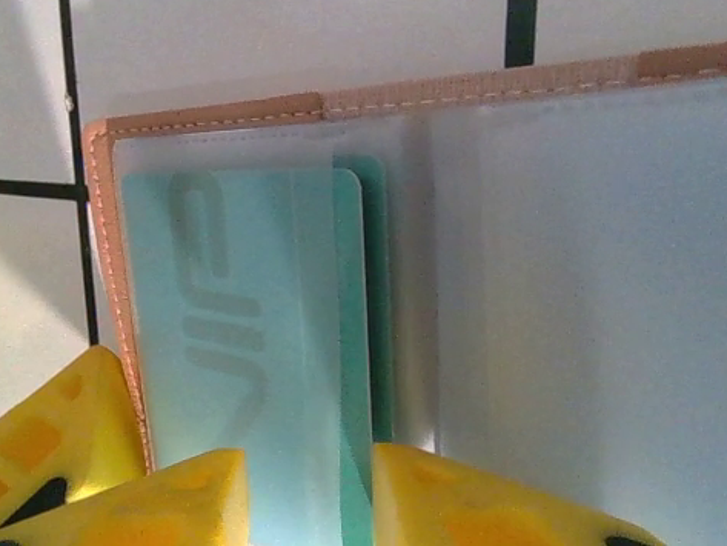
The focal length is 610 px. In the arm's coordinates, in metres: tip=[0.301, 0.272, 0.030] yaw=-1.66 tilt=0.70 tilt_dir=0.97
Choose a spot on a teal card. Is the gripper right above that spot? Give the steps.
Teal card: at (265, 371)
Spot straight below the gripper: (329, 461)
Error right in the image ≈ -0.012 m
Error up in the image ≈ 0.014 m
Image right, in the arm's axes = (cos(yaw), sin(yaw)) = (cos(-1.66), sin(-1.66)) = (-0.089, -0.996)
Image up, in the arm's axes = (-sin(yaw), cos(yaw)) = (0.996, -0.089)
Move = error right × image right + error up × image up = -0.012 × (-0.089, -0.996) + 0.014 × (0.996, -0.089) = (0.015, 0.011) m
New position = tip + move = (0.301, 0.272) + (0.015, 0.011) = (0.316, 0.283) m
Distance to move = √(0.015² + 0.011²) = 0.019 m
Lined up (within 0.02 m)? 0.019 < 0.02, so yes
